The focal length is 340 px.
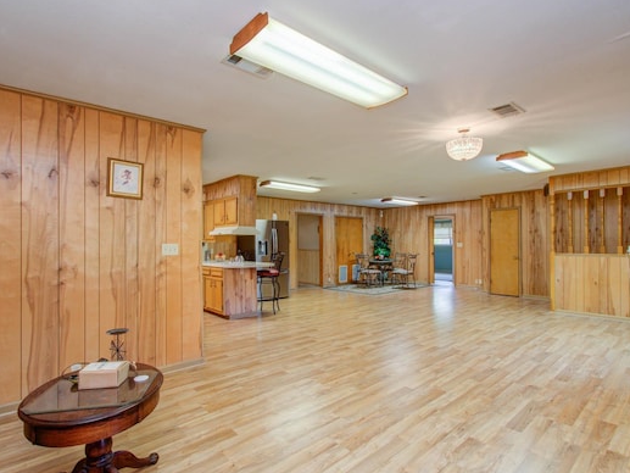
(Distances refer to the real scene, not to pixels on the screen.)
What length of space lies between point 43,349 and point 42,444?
5.60 feet

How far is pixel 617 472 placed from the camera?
1.91 metres

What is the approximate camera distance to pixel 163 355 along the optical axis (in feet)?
11.0

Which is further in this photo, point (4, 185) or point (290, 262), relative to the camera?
point (290, 262)

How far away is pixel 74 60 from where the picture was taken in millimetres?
2283

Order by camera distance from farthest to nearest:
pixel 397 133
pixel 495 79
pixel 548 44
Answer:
pixel 397 133 → pixel 495 79 → pixel 548 44

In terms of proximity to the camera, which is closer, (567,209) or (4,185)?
(4,185)

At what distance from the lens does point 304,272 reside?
34.5 feet

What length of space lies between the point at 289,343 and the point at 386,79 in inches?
128

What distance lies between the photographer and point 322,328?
5.07m

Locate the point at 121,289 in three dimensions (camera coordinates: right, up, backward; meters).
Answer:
(-1.81, -0.50, -3.12)

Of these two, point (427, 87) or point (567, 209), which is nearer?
point (427, 87)

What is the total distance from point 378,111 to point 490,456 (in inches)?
110

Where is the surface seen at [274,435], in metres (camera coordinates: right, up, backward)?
(-0.27, -1.33, -2.25)

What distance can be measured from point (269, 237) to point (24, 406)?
6030 mm

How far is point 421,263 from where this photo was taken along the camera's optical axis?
10.7 meters

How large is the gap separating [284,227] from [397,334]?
12.8 feet

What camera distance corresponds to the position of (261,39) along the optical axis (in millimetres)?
1896

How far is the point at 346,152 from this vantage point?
4.67 m

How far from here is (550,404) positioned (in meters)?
2.70

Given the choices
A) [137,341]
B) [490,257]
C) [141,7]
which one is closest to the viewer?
[141,7]

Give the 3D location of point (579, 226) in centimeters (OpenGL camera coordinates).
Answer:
(515, 20, -666)

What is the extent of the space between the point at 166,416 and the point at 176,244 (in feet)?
5.35
